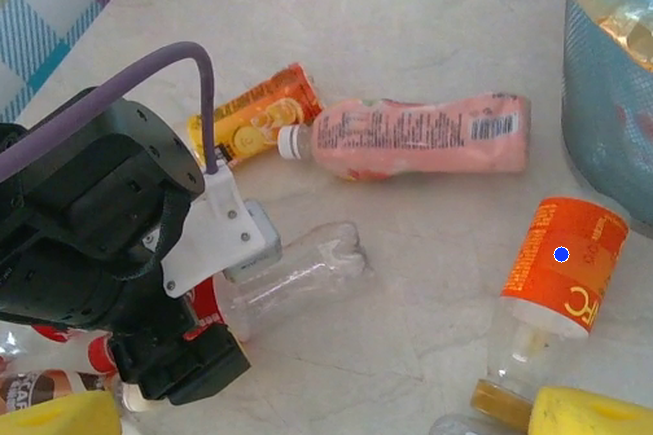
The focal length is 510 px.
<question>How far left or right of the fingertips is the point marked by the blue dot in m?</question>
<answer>Right: 0.152 metres</answer>
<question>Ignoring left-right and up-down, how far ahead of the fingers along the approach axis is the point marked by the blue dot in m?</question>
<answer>Approx. 0.210 metres</answer>
